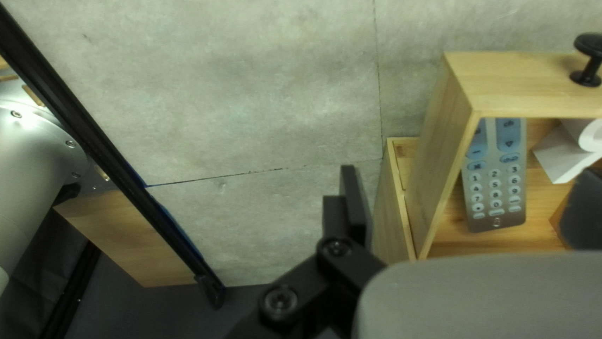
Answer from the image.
If I'm looking through this camera, how far away is the spot at pixel (200, 51)? Tell me briefly.

Close to 34.7 centimetres.

Say how far the spot at pixel (450, 119) is from the spot at pixel (109, 290). Tell me briefly.

Roughly 78.4 centimetres in a straight line.

In terms of depth, which comes first from the camera: the spot at pixel (450, 119) or the spot at pixel (14, 309)? Tell me briefly.

the spot at pixel (450, 119)

In this picture, how far from the camera is the spot at pixel (109, 290)? Tell me briefly.

Approximately 78.2 centimetres.

Is the spot at pixel (134, 228) further away from the camera than the spot at pixel (572, 220)? Return a boolean.

true

In this picture, how far from the camera is the spot at pixel (122, 173)? Tell me briefly.

Roughly 45.7 centimetres.

What's the distance between the spot at pixel (200, 51) and the spot at pixel (14, 309)? Tell me briefly.

About 63.8 centimetres, straight-line.

